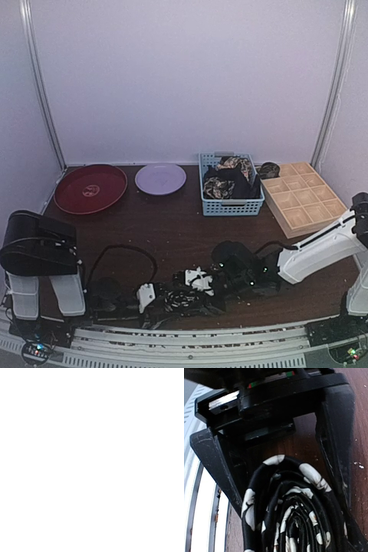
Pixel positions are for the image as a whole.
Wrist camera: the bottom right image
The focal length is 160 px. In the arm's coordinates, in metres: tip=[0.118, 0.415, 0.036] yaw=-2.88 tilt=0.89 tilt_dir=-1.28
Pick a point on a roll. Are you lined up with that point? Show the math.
Roll: at (296, 526)
Spot straight below the gripper: (300, 549)
Gap right in the image: about -0.001 m
Gap up in the image: about 0.014 m
Image right, in the arm's axes = (cos(yaw), sin(yaw)) = (cos(-2.88), sin(-2.88)) = (-0.966, -0.259)
Image up, in the arm's axes = (-sin(yaw), cos(yaw)) = (0.259, -0.966)
Move = gap right * image right + gap up * image up = -0.001 * (-0.966, -0.259) + 0.014 * (0.259, -0.966) = (0.005, -0.013) m
Target = tip + move = (0.118, 0.415) + (0.005, -0.013) = (0.123, 0.402) m
Length of the move = sqrt(0.005^2 + (-0.013)^2) = 0.014 m
Lined up (within 0.02 m)? 0.014 < 0.02, so yes
